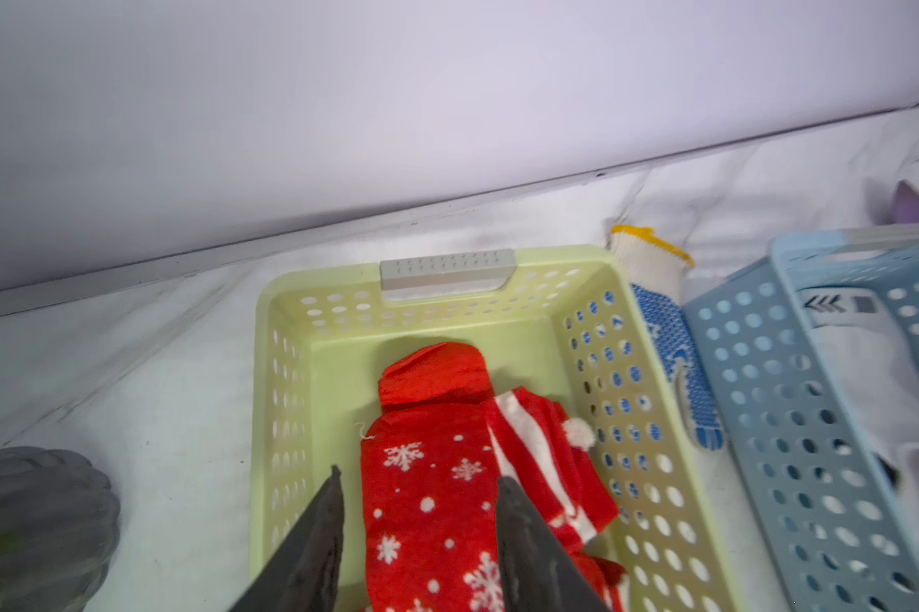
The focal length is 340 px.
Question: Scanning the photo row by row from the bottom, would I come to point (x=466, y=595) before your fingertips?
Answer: Yes.

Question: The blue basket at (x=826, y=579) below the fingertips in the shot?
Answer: Yes.

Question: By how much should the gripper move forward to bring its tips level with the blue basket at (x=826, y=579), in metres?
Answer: Around 0.05 metres to go.

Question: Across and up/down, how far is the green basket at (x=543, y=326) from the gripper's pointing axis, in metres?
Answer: It's 0.09 metres to the right and 0.05 metres down.

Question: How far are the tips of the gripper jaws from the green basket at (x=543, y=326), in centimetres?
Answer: Approximately 20 centimetres.

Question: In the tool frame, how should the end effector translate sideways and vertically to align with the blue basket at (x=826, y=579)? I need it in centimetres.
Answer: The alignment correction needed for the blue basket at (x=826, y=579) in the gripper's frame is 23 centimetres to the right and 14 centimetres down.

